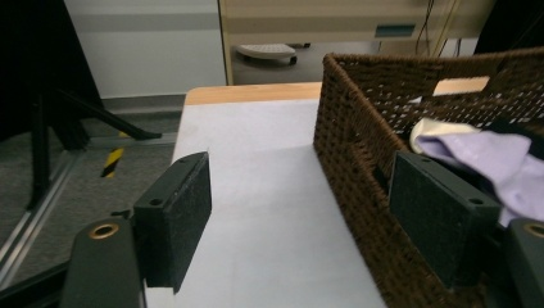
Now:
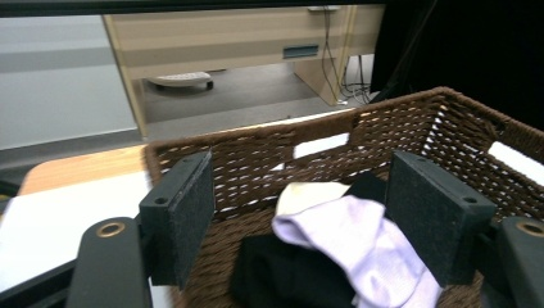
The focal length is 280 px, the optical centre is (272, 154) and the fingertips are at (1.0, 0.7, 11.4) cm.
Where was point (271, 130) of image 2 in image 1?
[423, 60]
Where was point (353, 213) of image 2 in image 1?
[495, 143]
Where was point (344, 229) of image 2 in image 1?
[487, 153]
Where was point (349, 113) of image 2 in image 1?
[498, 56]
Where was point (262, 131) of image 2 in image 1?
[416, 60]
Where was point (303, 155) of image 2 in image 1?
[440, 94]
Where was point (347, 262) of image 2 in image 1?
[493, 176]
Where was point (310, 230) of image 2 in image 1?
[455, 148]
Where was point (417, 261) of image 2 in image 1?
out of view
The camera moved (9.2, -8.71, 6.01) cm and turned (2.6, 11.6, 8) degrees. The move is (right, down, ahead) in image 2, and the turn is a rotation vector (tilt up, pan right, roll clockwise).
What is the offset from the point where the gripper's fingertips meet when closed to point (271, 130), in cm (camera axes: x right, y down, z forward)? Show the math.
Same point in image 1: (423, 60)
Lens distortion: small
Without the rotation = (423, 60) rotated by (-2.6, -11.6, -8) degrees = (343, 66)
Shift in x = 343 - 271 = 72 px
Pixels from centre = 343 - 272 = 71 px
Depth = (focal length × move right - pixels from centre × move ahead) / shift = (280 × 9.2 - 71 × 6.01) / 72 = (2576 - 426.71) / 72 = 2149.29 / 72 = 29.9 cm
Right of the camera = (x - centre x) × depth / focal length = (271 - 272) × 29.9 / 280 = -0.1 cm
Down from the camera = (y - centre y) × depth / focal length = (130 - 154) × 29.9 / 280 = -2.6 cm
From the fingertips = (right, down, depth) - fingertips = (-0.1, -2.6, 29.9) - (1.0, 0.7, 11.4) = (-1.1, -3.3, 18.5) cm
Between the fingers? no
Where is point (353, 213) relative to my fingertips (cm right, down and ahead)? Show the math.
Same point in image 1: (495, 143)
Lens distortion: small
Without the rotation = (495, 143) rotated by (-2.6, -11.6, -8) degrees = (412, 133)
Shift in y = 133 - 213 = -80 px
Pixels from centre = 133 - 154 = -21 px
Depth = (focal length × move down - pixels from centre × move ahead) / shift = (280 × (-8.71) - (-21) × 6.01) / (-80) = (-2438.8 - (-126.21)) / (-80) = -2312.59 / (-80) = 28.9 cm
Right of the camera = (x - centre x) × depth / focal length = (353 - 272) × 28.9 / 280 = 8.4 cm
Down from the camera = (y - centre y) × depth / focal length = (213 - 154) × 28.9 / 280 = 6.1 cm
From the fingertips = (right, down, depth) - fingertips = (8.4, 6.1, 28.9) - (1.0, 0.7, 11.4) = (7.4, 5.4, 17.5) cm
Between the fingers? no
